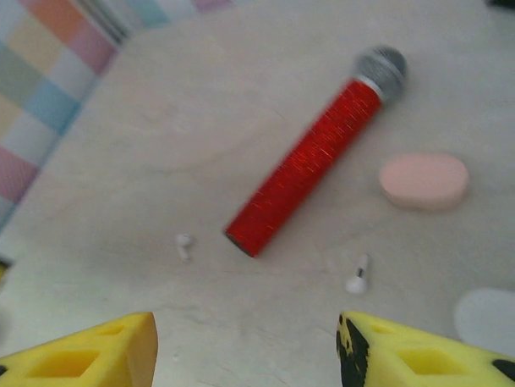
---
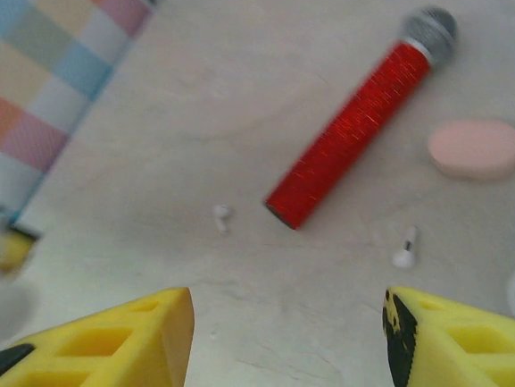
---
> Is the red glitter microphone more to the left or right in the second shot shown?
right
